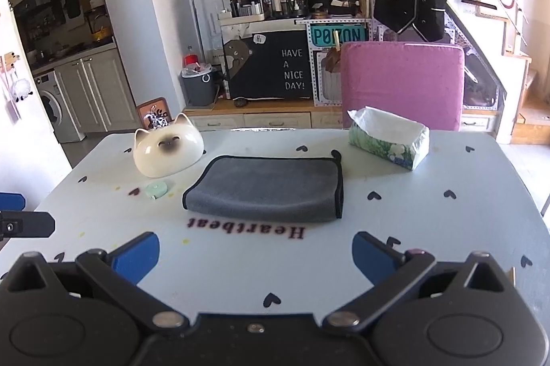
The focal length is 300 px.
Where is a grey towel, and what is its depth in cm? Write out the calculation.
Position in the image: (252, 189)
Endpoints: (184, 192), (342, 185)
Span in the image = √((342 − 184)² + (192 − 185)²) = 158 px
True span ≈ 30.2 cm
Distance from the camera = focal length × true span ÷ span in the image = 300 × 30.2 ÷ 158 = 57.3 cm
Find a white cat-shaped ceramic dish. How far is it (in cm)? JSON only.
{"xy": [166, 151], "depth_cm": 65.7}
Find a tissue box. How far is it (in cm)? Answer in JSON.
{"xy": [399, 140], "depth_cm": 55.1}
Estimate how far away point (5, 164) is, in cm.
91.1
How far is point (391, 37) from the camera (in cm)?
154.3
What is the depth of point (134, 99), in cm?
230.2
